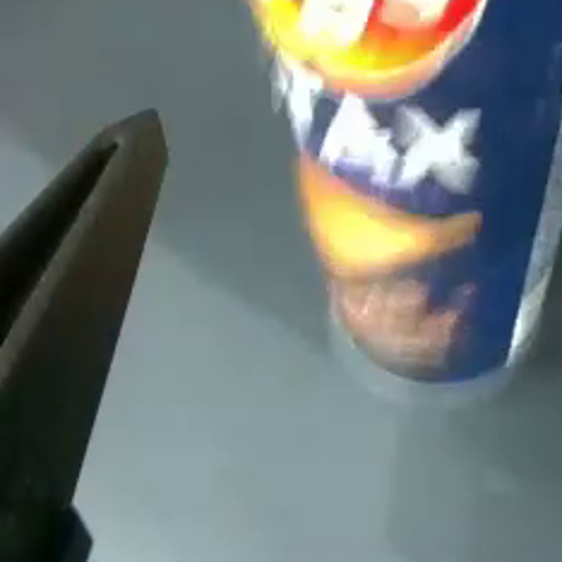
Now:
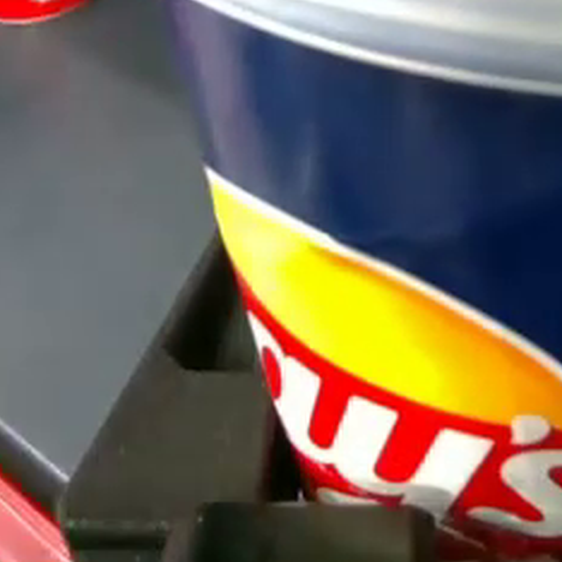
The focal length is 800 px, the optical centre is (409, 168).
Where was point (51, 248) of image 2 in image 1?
out of view
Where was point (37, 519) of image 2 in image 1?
out of view
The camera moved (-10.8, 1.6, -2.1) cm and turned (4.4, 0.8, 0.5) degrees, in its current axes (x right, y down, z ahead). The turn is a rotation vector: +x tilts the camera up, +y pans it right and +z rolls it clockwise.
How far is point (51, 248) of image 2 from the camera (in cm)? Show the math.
Same point in image 1: out of view, so can't triangulate
Depth ~ 29.5 cm
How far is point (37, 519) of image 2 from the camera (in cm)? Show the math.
Same point in image 1: out of view, so can't triangulate
Depth ~ 24.0 cm
